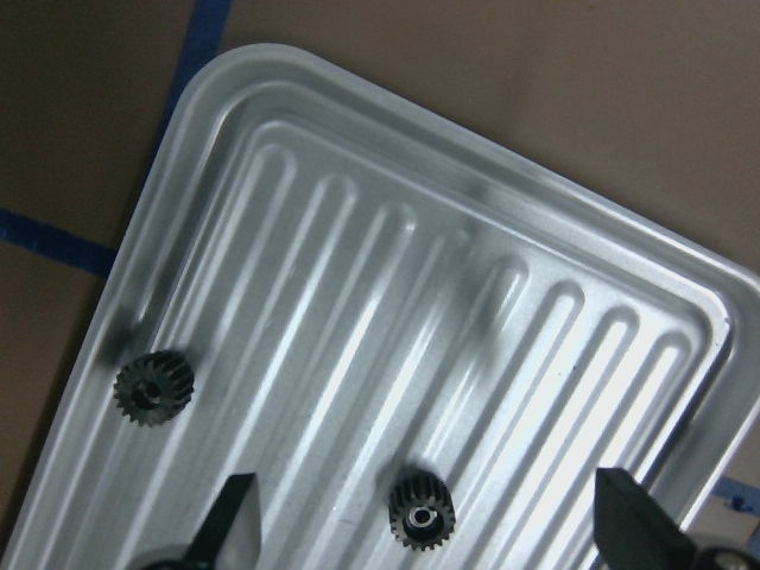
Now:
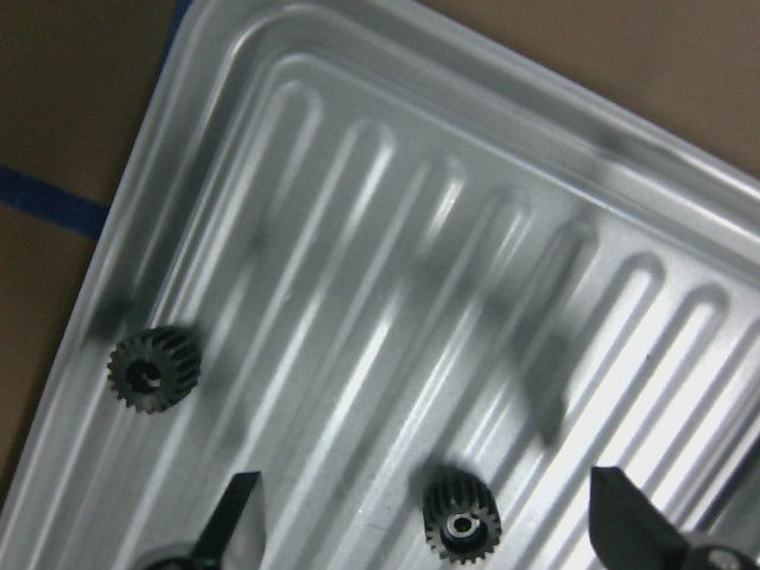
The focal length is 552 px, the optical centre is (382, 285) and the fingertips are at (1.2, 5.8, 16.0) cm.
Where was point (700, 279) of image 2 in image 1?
[613, 301]
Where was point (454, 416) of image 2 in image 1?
[413, 422]
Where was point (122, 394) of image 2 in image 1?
[127, 411]
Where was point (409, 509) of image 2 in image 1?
[377, 505]
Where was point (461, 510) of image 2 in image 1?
[420, 503]
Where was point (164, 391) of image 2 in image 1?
[163, 406]
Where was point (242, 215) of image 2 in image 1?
[230, 255]
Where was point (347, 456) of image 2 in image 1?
[322, 460]
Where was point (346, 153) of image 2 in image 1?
[317, 202]
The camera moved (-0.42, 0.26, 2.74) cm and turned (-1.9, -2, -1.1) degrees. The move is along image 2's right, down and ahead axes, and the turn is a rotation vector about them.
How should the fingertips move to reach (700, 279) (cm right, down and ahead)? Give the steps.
Match in image 1: (613, 301)
Lens distortion: small
Without the rotation = (613, 301) rotated by (1.9, 2, 1.1) degrees = (636, 287)
Parallax in x = 636 - 700 = -64 px
Pixels from centre = 636 - 382 = 254 px
Depth = (focal length * move right - pixels from centre * move ahead) / parallax = (552 * (-0.42) - 254 * 2.74) / (-64) = (-231.84 - 695.96) / (-64) = -927.8 / (-64) = 14.5 cm
Right of the camera = (x - centre x) * depth / focal length = (700 - 382) * 14.5 / 552 = 8.4 cm
Down from the camera = (y - centre y) * depth / focal length = (279 - 285) * 14.5 / 552 = -0.2 cm
Offset = (right, down, depth) - fingertips = (8.4, -0.2, 14.5) - (1.2, 5.8, 16.0) = (7.2, -6.0, -1.5) cm
If I closed now, would that point be between the fingertips? no
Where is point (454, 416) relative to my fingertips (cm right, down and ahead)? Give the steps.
Match in image 1: (413, 422)
Lens distortion: small
Without the rotation = (413, 422) rotated by (1.9, 2, 1.1) degrees = (430, 404)
Parallax in x = 430 - 454 = -24 px
Pixels from centre = 430 - 382 = 48 px
Depth = (focal length * move right - pixels from centre * move ahead) / parallax = (552 * (-0.42) - 48 * 2.74) / (-24) = (-231.84 - 131.52) / (-24) = -363.36 / (-24) = 15.1 cm
Right of the camera = (x - centre x) * depth / focal length = (454 - 382) * 15.1 / 552 = 2.0 cm
Down from the camera = (y - centre y) * depth / focal length = (416 - 285) * 15.1 / 552 = 3.6 cm
Offset = (right, down, depth) - fingertips = (2.0, 3.6, 15.1) - (1.2, 5.8, 16.0) = (0.8, -2.2, -0.9) cm
If I closed now, would that point be between the fingertips? no
